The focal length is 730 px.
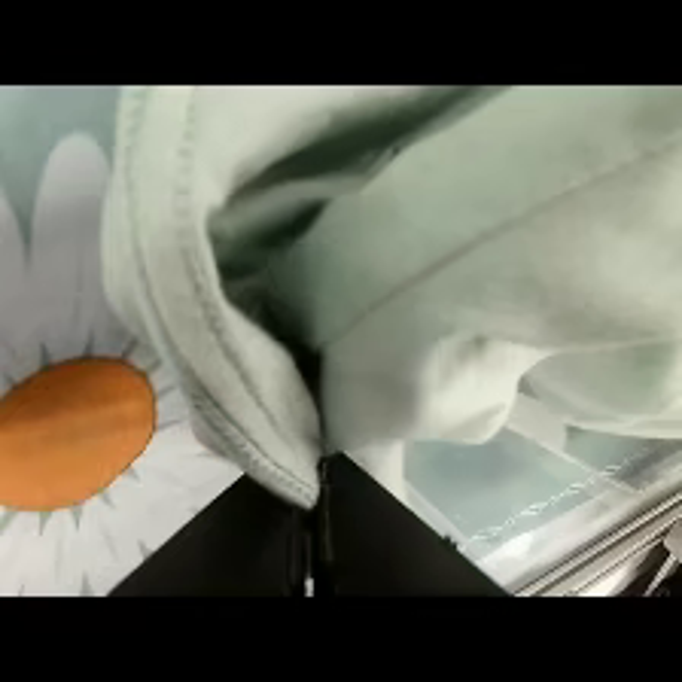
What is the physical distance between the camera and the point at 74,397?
0.148 metres

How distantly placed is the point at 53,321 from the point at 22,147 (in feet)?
0.113

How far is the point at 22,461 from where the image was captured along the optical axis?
14.8 cm

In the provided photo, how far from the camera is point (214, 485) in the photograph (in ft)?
0.621

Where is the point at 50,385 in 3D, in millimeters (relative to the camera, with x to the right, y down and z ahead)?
(-52, 6, 143)

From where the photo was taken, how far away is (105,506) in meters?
0.169

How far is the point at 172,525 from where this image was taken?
188 millimetres

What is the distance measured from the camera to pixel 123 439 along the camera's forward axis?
0.161 meters

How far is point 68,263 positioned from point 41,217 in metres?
0.011

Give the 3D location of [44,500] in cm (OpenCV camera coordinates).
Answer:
(-5.9, 3.2, 15.7)

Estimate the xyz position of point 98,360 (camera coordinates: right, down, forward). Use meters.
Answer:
(-0.044, 0.002, 0.148)

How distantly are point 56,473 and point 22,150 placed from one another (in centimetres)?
7.0

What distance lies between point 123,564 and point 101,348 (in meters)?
0.066

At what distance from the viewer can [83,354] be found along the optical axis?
0.475ft

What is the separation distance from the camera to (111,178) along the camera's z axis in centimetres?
12.7

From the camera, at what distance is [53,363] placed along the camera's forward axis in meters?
0.141

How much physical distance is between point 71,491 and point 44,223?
63mm
